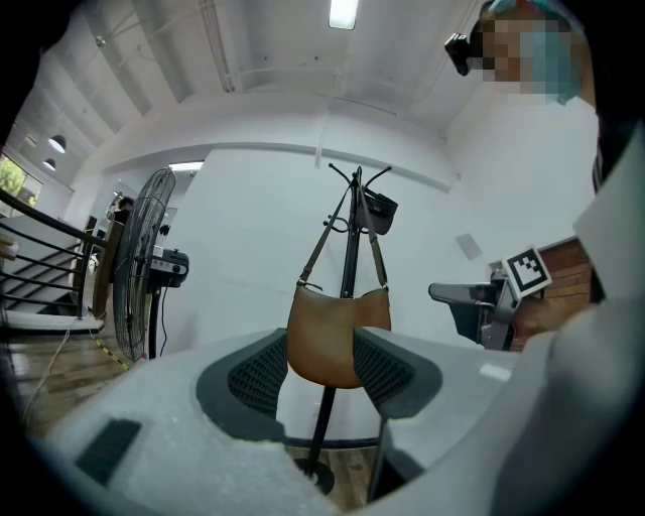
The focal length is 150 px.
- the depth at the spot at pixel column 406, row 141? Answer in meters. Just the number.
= 1.241
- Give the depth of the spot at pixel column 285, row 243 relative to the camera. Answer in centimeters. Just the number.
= 91.9
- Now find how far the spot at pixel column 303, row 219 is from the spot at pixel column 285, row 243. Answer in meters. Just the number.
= 0.200
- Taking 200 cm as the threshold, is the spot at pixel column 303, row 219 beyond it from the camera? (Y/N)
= N
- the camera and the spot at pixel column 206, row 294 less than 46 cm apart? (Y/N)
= N
